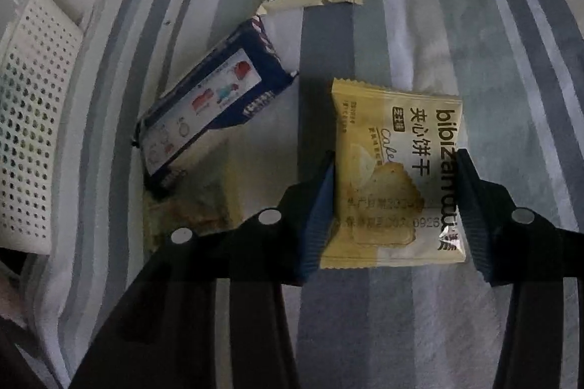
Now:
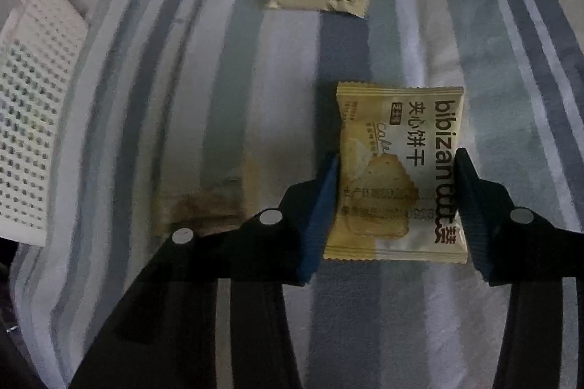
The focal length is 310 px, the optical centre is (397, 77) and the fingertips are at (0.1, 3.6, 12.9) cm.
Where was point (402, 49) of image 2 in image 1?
[389, 45]
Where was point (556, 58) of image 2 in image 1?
[556, 49]
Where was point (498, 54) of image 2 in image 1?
[493, 47]
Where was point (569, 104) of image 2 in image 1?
[570, 98]
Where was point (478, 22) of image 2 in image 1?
[471, 13]
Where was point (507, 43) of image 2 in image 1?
[502, 35]
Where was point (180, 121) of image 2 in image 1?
[171, 125]
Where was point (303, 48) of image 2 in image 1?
[288, 46]
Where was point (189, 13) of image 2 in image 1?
[177, 15]
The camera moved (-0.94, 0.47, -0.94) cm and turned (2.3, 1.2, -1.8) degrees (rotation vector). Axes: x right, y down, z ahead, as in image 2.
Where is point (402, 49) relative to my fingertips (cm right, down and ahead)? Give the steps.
In image 1: (389, 45)
Lens distortion: small
Without the rotation = (389, 45) rotated by (-2.3, -1.2, 1.8) degrees = (383, 57)
Shift in x = 383 − 402 = -19 px
Pixels from centre = 383 − 397 = -14 px
Depth = (focal length × move right − pixels from centre × move ahead) / shift = (310 × (-0.94) − (-14) × (-0.94)) / (-19) = (-291.4 − 13.16) / (-19) = -304.56 / (-19) = 16.0 cm
Right of the camera = (x − centre x) × depth / focal length = (402 − 397) × 16.0 / 310 = 0.3 cm
Down from the camera = (y − centre y) × depth / focal length = (49 − 77) × 16.0 / 310 = -1.4 cm
From the fingertips = (right, down, depth) − fingertips = (0.3, -1.4, 16.0) − (0.1, 3.6, 12.9) = (0.2, -5.0, 3.1) cm
If I closed now, would that point be between the fingertips? no
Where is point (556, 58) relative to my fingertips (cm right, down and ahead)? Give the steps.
In image 1: (556, 49)
Lens distortion: too large to triangulate
Depth ≈ 15.5 cm
Right of the camera ≈ 8.7 cm
Down from the camera ≈ -1.1 cm
From the fingertips = (right, down, depth) − fingertips = (8.7, -1.1, 15.5) − (0.1, 3.6, 12.9) = (8.6, -4.7, 2.6) cm
If I closed now, would that point be between the fingertips? no
